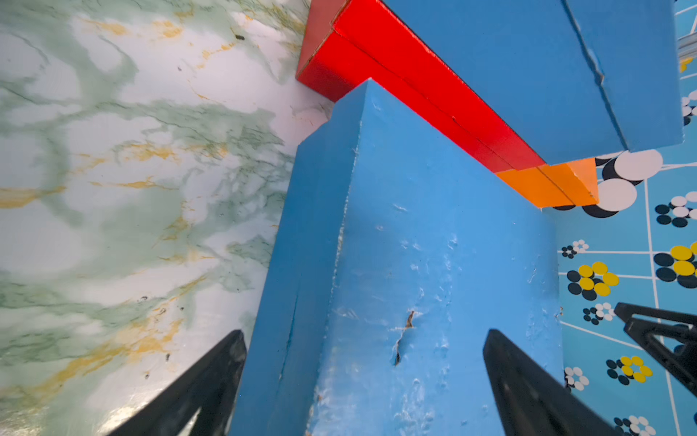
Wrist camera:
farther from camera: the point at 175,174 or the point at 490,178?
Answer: the point at 490,178
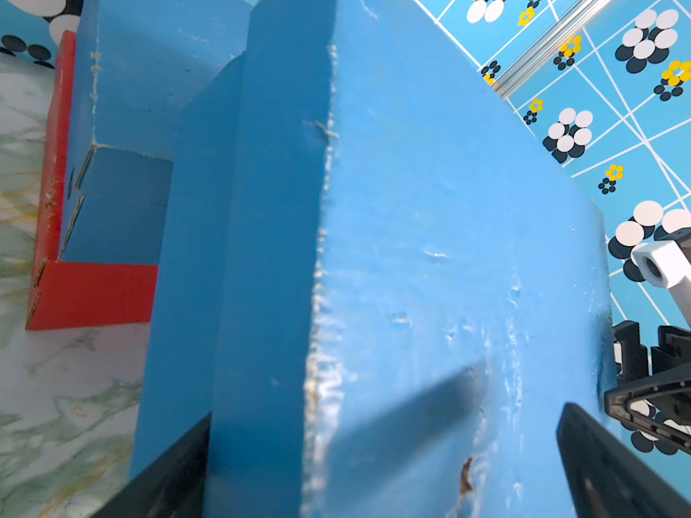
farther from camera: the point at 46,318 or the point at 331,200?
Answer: the point at 46,318
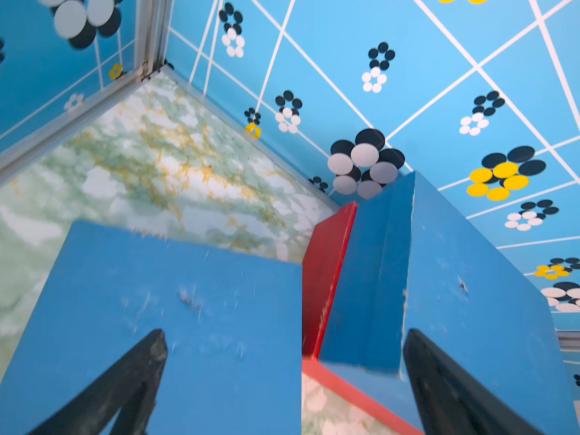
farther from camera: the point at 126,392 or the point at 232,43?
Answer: the point at 232,43
